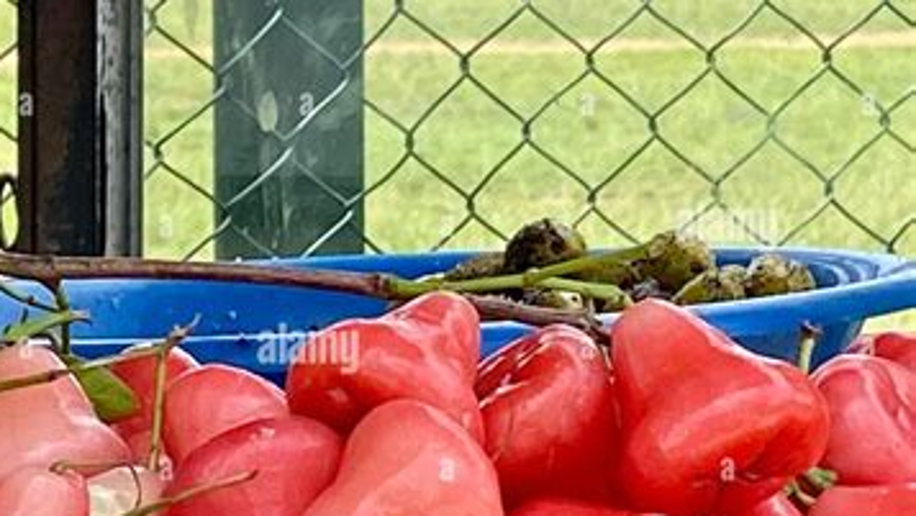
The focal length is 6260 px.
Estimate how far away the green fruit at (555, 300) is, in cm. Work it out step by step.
Edges: (525, 295), (585, 304)
Real size: about 2.1 cm
Size in the image = sqrt((585 - 525)^2 + (304 - 295)^2) = 61 px
Distance from the camera = focal length * real size / size in the image = 6260 * 2.1 / 61 = 215.5 cm
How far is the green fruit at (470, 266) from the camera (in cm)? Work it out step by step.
Edges: (444, 274), (503, 266)
Real size: about 2.2 cm
Size in the image = sqrt((503 - 444)^2 + (274 - 266)^2) = 60 px
Distance from the camera = focal length * real size / size in the image = 6260 * 2.2 / 60 = 229.5 cm
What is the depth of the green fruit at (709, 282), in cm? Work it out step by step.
Edges: (671, 297), (745, 289)
Real size: about 2.7 cm
Size in the image = sqrt((745 - 671)^2 + (297 - 289)^2) = 74 px
Distance from the camera = focal length * real size / size in the image = 6260 * 2.7 / 74 = 228.4 cm
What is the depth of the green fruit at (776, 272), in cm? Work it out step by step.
Edges: (746, 284), (814, 276)
Real size: about 2.5 cm
Size in the image = sqrt((814 - 746)^2 + (284 - 276)^2) = 68 px
Distance from the camera = focal length * real size / size in the image = 6260 * 2.5 / 68 = 230.1 cm
